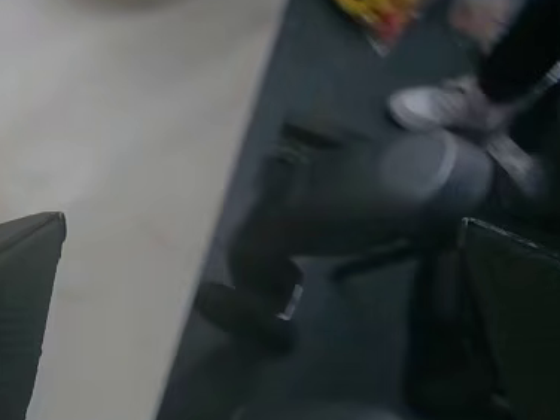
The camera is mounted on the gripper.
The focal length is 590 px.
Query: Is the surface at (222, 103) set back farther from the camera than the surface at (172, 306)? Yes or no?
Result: Yes
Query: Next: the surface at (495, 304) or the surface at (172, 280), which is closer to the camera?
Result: surface at (495, 304)
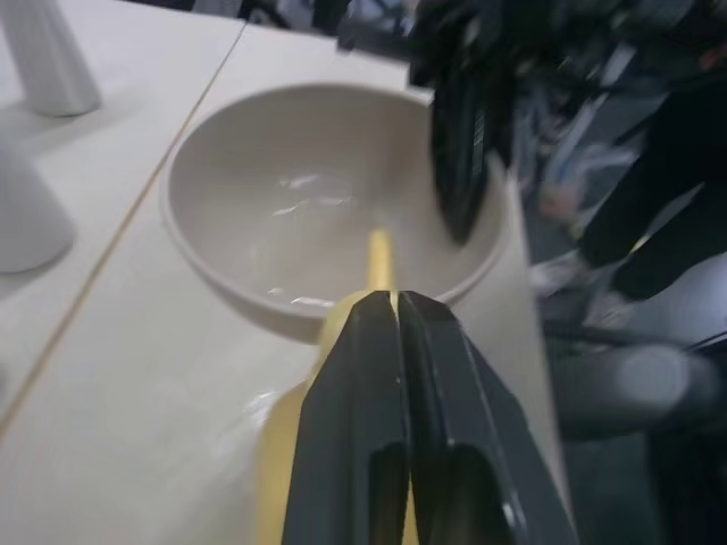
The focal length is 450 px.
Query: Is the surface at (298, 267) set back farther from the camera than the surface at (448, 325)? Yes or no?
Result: Yes
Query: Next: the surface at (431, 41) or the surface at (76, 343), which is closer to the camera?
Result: surface at (431, 41)
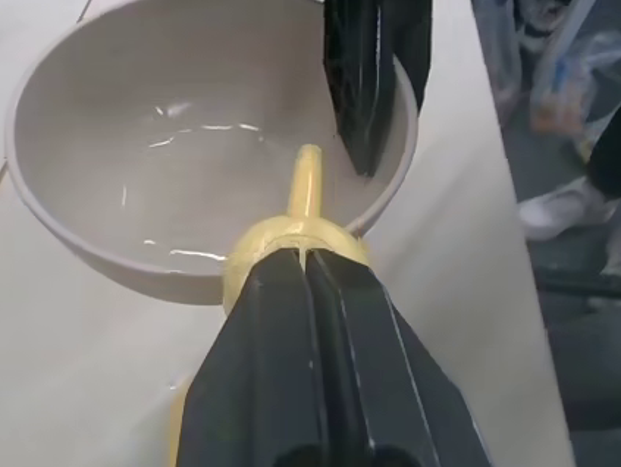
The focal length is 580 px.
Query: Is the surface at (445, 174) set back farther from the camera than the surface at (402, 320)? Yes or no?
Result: Yes
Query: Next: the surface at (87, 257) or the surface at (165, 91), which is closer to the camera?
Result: surface at (87, 257)
